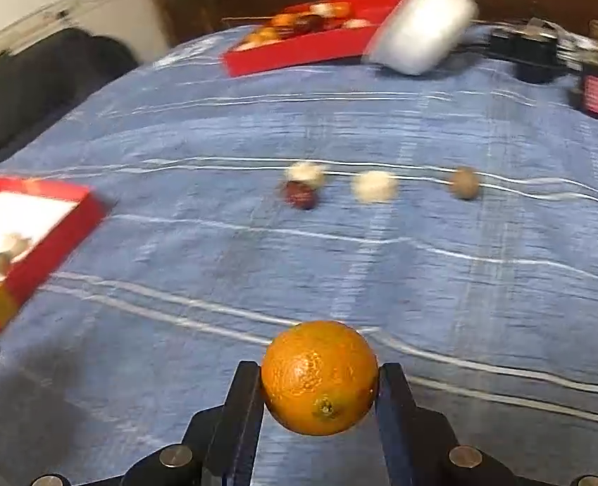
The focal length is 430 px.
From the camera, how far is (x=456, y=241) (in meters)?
0.24

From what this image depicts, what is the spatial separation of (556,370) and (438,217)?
0.12 metres

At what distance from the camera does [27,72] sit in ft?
3.71

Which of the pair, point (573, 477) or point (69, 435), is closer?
point (573, 477)

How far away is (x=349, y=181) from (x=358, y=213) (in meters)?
0.04

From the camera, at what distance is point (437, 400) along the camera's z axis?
17.1cm

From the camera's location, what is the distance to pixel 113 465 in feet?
0.58

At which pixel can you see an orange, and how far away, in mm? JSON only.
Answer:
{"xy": [320, 377], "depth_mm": 103}

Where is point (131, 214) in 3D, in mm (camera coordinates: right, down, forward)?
(-140, -25, 343)

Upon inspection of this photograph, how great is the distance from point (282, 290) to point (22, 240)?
26.9 cm

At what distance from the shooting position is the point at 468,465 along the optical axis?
67mm

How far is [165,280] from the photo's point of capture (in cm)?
27.1

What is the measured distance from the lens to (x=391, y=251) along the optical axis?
0.807 ft

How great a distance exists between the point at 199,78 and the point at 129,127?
14.4 cm

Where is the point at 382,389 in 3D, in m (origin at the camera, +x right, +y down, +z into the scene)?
(0.021, 0.036, 0.102)

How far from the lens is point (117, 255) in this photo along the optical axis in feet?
1.00

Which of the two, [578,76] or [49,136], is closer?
[578,76]

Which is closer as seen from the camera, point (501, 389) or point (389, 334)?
point (501, 389)
